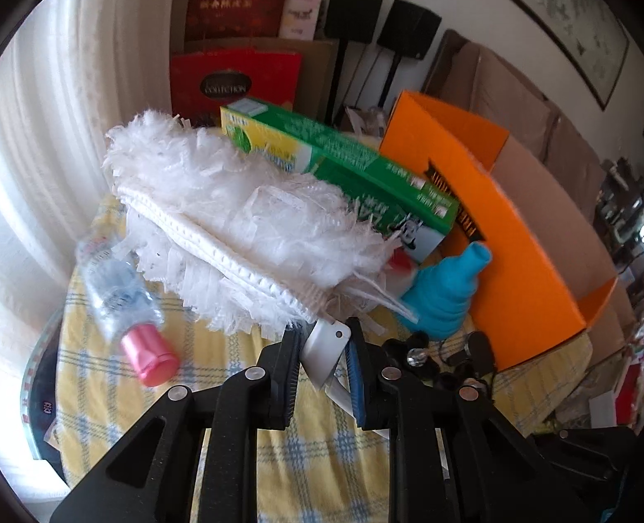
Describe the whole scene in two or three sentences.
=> A black gripper reaches in from the bottom of the view and grasps a fluffy white duster over a table with a yellow checked cloth. Around the duster are a clear bottle with a pink cap, a long green box, a blue ribbed object and an open orange box. Behind the table are red packages, black speakers on stands, a brownish sofa and a framed picture on the wall, with a white curtain on the left.
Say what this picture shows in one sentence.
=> A black two-fingered gripper holds the handle of a fluffy white duster above a cluttered table covered with a yellow checked cloth.
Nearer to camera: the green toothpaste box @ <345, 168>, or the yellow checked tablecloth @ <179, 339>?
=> the yellow checked tablecloth
